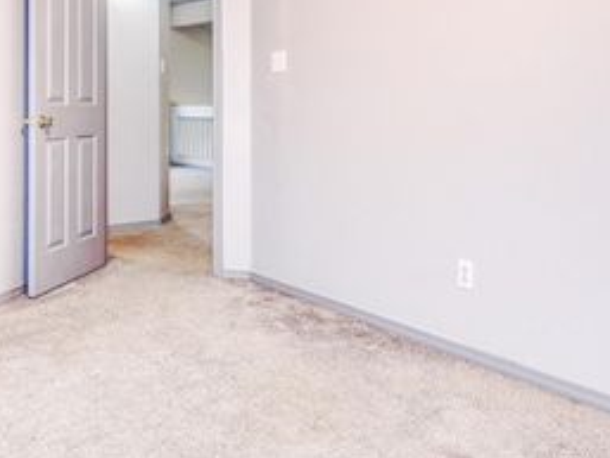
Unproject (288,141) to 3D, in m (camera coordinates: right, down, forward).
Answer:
(-0.10, -0.47, 3.77)

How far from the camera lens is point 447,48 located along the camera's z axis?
2.94m

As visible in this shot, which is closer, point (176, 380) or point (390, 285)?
point (176, 380)

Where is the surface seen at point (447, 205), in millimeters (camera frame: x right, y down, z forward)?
(569, -111, 3040)

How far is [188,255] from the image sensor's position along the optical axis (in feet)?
15.8

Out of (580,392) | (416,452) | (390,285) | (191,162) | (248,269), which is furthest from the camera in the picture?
(191,162)

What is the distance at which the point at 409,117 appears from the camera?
313cm

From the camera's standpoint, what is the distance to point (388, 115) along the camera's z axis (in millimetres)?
3221

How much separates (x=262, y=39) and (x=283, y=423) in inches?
85.6

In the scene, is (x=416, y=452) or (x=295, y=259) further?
(x=295, y=259)

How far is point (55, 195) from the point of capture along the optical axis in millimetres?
3783

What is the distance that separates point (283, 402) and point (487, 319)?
909mm

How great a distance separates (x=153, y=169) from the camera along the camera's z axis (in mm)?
5863

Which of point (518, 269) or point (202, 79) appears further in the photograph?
point (202, 79)

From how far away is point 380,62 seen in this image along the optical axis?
3216 millimetres

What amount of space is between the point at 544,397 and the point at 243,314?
1415 millimetres

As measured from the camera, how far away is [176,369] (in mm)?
2826

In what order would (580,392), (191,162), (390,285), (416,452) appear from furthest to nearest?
(191,162) → (390,285) → (580,392) → (416,452)

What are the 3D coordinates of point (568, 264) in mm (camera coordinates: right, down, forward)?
(906, 108, 2667)

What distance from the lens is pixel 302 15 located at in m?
3.58

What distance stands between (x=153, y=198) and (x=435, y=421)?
3882mm

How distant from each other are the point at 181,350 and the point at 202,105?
8.70 metres

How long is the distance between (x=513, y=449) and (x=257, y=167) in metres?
2.13
